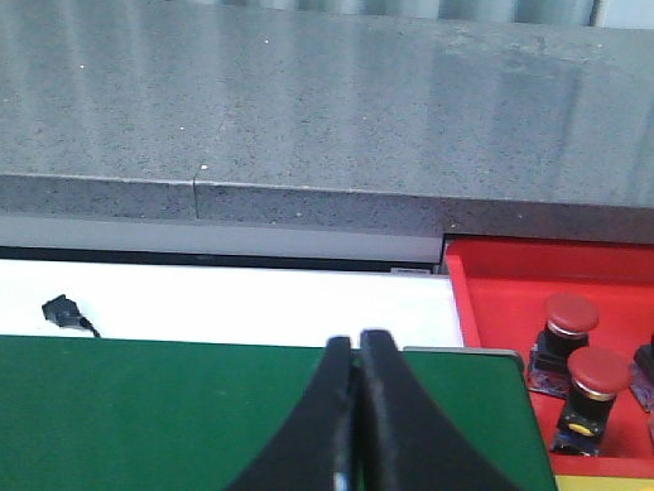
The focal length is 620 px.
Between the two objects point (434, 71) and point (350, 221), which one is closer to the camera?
point (350, 221)

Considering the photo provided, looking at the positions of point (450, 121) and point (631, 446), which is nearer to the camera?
point (631, 446)

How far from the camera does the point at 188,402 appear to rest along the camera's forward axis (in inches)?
14.43

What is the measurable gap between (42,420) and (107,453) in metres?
0.046

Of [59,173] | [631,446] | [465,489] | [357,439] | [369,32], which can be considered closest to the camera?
[465,489]

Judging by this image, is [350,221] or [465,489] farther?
[350,221]

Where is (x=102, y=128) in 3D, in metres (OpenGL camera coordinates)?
(-0.217, 0.114, -0.611)

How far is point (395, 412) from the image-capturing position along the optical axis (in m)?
0.086

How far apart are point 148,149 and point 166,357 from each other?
0.249 meters

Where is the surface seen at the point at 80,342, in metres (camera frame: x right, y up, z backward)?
(-0.154, -0.060, -0.403)

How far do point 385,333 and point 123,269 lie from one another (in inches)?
20.13

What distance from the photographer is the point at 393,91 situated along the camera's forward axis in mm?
732

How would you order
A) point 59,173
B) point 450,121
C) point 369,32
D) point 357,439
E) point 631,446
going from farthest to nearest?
1. point 369,32
2. point 450,121
3. point 59,173
4. point 631,446
5. point 357,439

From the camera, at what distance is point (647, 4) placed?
99.8 cm

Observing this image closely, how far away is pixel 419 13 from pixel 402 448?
3.467ft

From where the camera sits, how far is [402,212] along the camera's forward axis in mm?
532

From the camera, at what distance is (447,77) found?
779mm

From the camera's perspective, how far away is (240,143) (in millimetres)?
595

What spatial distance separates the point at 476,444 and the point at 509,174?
28.4 centimetres

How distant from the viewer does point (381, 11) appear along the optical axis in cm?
105.4

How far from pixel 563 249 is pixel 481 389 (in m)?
0.223

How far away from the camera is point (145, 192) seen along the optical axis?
533mm

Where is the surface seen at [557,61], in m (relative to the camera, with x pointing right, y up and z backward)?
(0.323, 0.258, -0.851)
